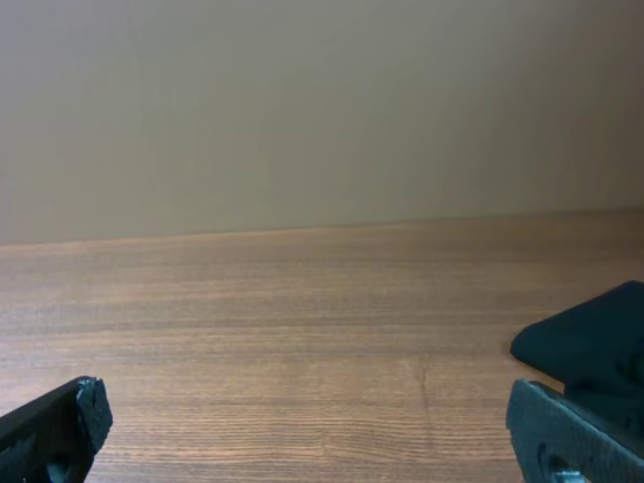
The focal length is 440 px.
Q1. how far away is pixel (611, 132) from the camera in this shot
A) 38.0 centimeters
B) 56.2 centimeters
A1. B

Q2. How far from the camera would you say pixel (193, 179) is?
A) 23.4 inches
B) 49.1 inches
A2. A

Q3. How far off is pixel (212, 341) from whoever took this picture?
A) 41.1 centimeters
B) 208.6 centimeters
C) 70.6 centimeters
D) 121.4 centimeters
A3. A

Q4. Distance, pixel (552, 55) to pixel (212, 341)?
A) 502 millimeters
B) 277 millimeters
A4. A

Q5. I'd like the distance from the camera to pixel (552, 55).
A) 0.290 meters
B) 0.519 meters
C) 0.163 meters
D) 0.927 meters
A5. B

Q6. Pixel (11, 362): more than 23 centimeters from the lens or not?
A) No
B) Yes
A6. B

